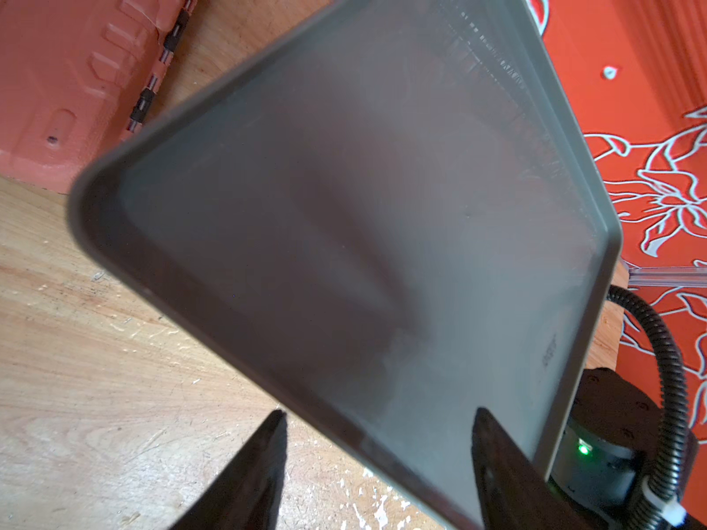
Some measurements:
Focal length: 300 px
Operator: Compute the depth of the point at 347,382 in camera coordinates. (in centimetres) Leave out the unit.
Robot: 9.8
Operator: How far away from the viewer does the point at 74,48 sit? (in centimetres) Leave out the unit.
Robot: 18.6
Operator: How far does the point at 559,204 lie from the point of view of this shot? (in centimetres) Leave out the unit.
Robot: 16.4
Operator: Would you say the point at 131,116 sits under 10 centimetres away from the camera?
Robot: no
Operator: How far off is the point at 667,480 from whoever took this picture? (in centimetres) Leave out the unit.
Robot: 14.4
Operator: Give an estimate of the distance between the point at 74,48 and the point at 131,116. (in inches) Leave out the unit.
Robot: 1.5
